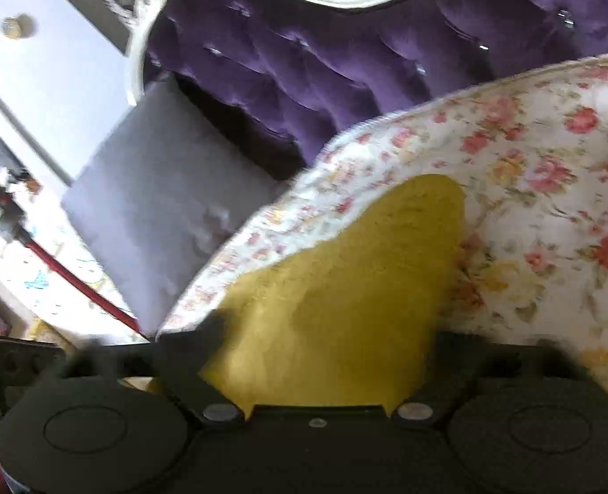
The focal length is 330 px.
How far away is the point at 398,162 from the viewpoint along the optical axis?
30.5 cm

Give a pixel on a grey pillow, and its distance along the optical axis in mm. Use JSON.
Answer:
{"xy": [152, 205], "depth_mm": 476}

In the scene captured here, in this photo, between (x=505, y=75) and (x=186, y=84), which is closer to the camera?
(x=505, y=75)

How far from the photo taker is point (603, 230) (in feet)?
0.343

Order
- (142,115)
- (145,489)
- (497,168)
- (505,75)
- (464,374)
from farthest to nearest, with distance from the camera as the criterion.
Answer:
(142,115) > (505,75) > (497,168) > (464,374) > (145,489)

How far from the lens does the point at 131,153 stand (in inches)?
18.57

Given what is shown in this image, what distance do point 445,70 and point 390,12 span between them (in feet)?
0.324

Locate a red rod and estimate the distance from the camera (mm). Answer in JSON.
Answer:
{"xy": [78, 283], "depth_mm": 669}

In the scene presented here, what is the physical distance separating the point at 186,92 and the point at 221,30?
125 mm

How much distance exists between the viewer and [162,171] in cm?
47.5

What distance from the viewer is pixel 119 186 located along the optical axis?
47.2 cm

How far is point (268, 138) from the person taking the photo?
514 millimetres

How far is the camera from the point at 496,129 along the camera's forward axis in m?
0.209

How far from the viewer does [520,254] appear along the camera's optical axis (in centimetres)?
13.4

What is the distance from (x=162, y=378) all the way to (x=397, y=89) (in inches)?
16.52

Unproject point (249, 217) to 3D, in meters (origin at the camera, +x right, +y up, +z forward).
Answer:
(-0.081, 0.044, 0.490)

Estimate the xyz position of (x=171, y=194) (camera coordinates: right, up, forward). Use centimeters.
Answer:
(-20.4, 7.9, 47.8)

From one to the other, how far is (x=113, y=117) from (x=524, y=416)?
2.868 ft

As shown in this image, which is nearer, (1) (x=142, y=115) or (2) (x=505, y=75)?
(2) (x=505, y=75)
